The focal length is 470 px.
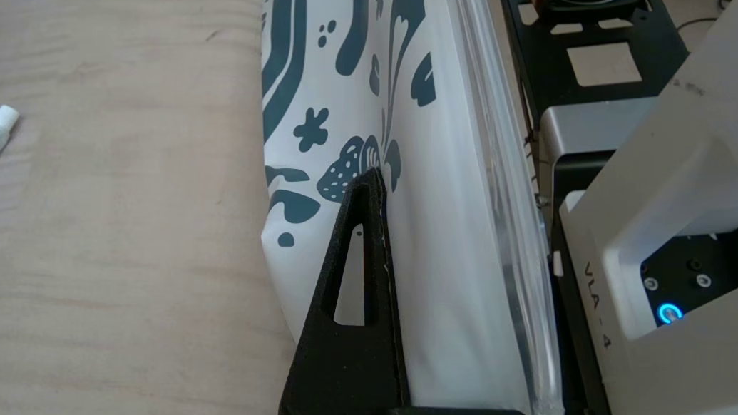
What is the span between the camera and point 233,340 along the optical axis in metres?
0.19

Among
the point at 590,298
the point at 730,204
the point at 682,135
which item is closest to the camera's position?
the point at 682,135

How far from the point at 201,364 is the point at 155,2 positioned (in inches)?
8.85

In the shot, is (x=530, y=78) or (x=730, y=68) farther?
(x=530, y=78)

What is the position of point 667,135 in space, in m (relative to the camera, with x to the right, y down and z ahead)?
(0.151, -0.036, 0.242)

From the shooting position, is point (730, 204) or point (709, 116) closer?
point (709, 116)

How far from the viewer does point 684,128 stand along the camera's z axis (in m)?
0.23

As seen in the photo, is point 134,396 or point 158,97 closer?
point 134,396

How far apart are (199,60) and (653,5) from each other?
0.46 m

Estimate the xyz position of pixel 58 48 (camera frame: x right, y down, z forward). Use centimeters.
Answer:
(-18.6, -9.5, 26.5)

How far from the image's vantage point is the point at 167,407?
0.17 m

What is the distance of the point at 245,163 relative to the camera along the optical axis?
0.23m

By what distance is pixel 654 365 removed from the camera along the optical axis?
0.27 metres

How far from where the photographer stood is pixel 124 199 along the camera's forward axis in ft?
0.71

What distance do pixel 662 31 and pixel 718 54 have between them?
1.046 feet

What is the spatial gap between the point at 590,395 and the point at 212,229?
11.97 inches

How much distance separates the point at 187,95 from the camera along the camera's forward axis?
0.25 meters

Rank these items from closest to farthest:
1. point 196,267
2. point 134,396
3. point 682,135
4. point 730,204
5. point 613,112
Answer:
point 134,396 < point 196,267 < point 682,135 < point 730,204 < point 613,112

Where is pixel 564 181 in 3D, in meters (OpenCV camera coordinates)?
(0.165, -0.022, 0.404)

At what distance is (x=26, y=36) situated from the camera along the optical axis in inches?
10.66

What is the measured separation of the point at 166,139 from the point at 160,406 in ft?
0.42

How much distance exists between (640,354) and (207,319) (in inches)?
9.90

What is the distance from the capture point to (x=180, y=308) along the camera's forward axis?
19.3 centimetres
